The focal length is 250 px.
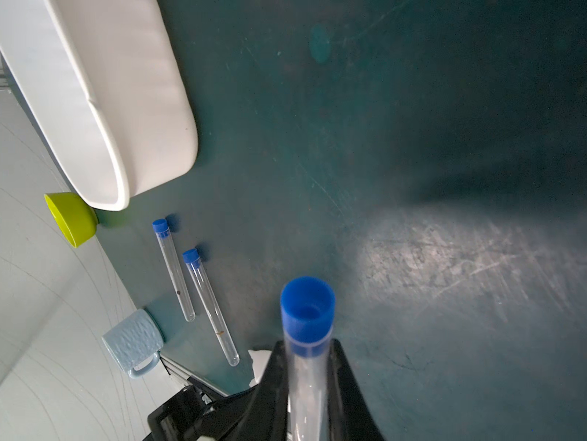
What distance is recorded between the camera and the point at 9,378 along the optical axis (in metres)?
0.536

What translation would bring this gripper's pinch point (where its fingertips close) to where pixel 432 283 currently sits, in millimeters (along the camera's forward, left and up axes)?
(30, -68, 18)

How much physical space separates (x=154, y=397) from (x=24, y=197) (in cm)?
55.4

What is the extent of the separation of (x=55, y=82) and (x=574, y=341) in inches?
15.47

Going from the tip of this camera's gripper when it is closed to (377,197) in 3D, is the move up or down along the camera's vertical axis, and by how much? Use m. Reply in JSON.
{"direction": "up", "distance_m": 0.060}

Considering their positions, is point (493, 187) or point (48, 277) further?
point (48, 277)

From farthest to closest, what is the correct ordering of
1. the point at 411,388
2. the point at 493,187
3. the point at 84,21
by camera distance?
the point at 411,388, the point at 84,21, the point at 493,187

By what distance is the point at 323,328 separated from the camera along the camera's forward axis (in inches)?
3.01

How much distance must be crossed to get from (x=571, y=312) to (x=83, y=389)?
0.851m

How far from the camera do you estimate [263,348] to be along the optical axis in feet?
0.929

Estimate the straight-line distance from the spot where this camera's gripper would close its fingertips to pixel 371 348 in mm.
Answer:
97

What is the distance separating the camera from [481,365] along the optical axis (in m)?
0.125

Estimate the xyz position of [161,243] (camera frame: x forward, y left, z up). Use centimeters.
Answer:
(32.3, 16.8, -2.7)

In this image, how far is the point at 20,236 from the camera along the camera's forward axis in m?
0.571

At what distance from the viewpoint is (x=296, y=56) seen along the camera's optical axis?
0.127m

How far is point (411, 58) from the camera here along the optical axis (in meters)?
0.096

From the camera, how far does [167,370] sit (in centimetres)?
72.0

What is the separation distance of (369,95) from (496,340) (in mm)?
124

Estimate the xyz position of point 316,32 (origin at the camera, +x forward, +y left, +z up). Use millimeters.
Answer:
(116, -11, 84)

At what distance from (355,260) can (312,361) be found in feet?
0.261

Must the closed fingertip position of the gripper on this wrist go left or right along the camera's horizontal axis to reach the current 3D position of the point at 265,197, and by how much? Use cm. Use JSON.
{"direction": "left", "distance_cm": 2.5}

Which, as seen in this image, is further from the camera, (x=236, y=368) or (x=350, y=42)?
(x=236, y=368)

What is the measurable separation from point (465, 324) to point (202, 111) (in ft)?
0.702

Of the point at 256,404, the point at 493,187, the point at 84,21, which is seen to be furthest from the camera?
the point at 84,21

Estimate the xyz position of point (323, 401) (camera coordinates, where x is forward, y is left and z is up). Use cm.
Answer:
(9.8, -1.2, -6.6)

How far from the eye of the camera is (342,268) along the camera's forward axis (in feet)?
0.528

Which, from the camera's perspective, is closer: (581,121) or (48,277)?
(581,121)
